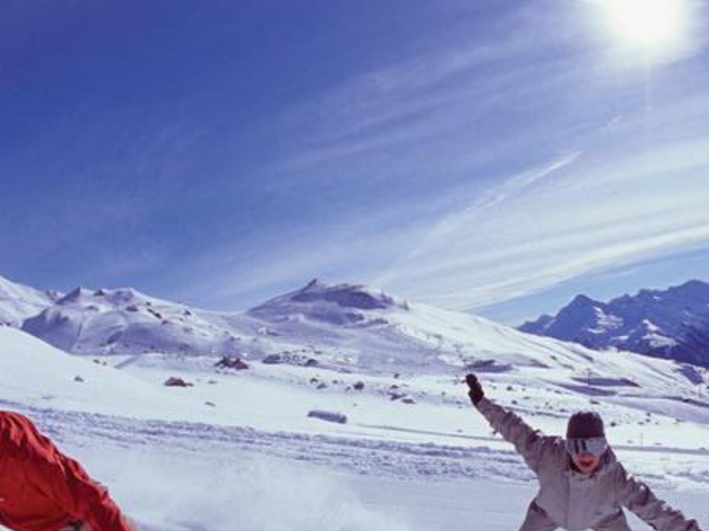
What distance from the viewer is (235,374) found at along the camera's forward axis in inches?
2290

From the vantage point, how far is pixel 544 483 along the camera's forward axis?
4.76m

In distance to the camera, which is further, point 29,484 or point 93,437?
point 93,437

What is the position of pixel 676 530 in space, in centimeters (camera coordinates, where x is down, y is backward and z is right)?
(170, -442, 205)

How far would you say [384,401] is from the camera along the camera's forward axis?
41.1 metres

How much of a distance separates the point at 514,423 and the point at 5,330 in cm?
3333

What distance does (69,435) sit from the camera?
12137 millimetres

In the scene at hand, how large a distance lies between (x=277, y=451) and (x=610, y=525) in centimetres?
771

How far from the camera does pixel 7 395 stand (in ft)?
58.2

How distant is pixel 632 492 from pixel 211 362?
60799 millimetres

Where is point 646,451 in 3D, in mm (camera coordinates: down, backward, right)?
(5747, -21710, 8966)

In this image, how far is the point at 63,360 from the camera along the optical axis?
30.8 meters

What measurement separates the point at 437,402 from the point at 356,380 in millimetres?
18089

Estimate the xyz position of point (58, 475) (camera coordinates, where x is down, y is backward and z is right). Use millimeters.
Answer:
(963, -3675, -1284)

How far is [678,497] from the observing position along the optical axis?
913cm

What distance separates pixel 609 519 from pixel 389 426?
2020 cm

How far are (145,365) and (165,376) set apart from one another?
11.0m

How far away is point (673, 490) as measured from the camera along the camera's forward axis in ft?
32.2

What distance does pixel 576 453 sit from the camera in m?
4.51
